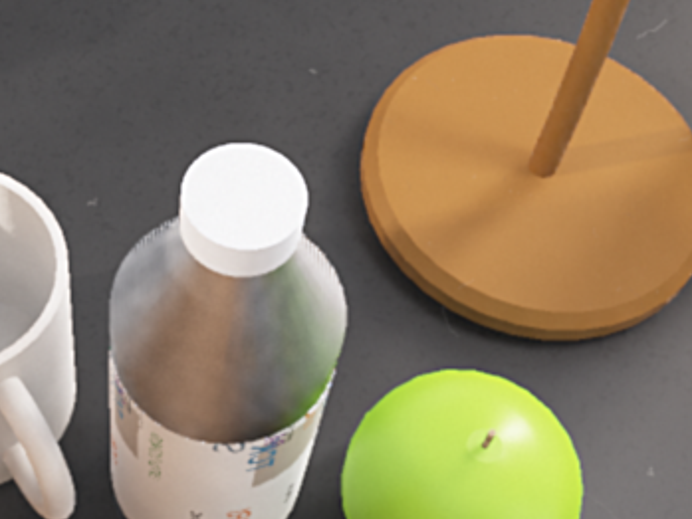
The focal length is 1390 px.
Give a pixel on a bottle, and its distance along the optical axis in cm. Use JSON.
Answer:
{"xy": [221, 363], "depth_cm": 35.6}

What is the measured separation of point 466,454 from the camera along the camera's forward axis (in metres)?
0.43

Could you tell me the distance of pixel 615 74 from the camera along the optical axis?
1.939ft

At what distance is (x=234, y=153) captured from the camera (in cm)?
33.9

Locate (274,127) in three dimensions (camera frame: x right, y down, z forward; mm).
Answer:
(-30, -54, 575)

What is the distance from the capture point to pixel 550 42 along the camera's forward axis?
59.5 centimetres

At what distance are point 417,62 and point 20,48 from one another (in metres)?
0.17

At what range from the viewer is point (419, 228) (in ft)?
1.76

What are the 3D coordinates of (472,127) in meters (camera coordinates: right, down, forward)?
(0.051, -0.053, 0.567)

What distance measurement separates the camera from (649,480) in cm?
51.7

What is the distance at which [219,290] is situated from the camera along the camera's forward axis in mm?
345

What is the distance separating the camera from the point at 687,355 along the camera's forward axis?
0.55 meters
